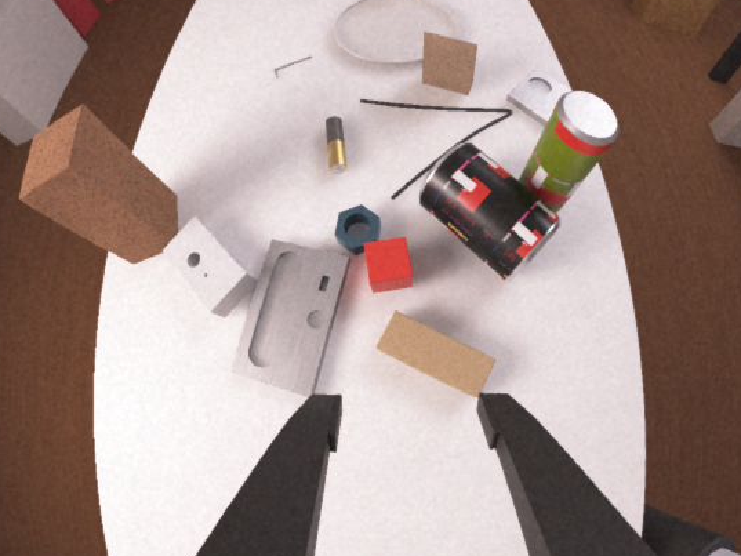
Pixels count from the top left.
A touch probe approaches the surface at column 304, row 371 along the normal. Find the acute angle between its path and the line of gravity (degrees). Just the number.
0
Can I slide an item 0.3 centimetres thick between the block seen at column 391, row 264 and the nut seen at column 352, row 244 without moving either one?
yes
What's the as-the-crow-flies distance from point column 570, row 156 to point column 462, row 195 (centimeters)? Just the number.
9.2
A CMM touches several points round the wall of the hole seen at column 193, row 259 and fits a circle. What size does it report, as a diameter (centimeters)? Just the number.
1.5
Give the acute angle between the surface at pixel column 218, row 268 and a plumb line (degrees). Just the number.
90
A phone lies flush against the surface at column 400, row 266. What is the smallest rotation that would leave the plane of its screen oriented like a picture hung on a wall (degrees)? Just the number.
90
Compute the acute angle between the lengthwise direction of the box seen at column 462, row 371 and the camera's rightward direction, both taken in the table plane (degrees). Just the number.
28
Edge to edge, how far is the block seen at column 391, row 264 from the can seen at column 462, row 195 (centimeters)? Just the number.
3.2
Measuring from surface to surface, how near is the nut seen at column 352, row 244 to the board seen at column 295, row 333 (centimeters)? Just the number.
0.6
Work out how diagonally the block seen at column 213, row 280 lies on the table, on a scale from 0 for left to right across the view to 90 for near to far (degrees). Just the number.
43
